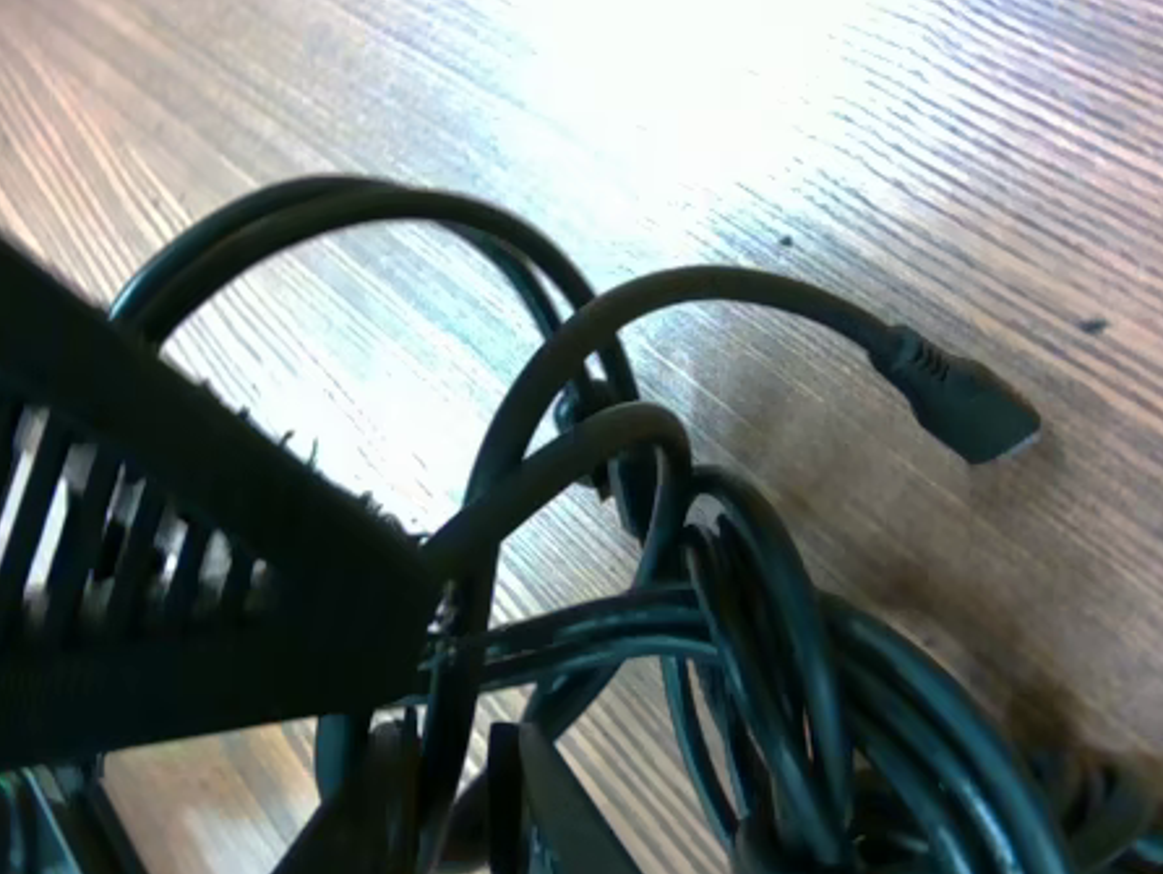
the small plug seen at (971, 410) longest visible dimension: 3.3 cm
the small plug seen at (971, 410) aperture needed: 1.6 cm
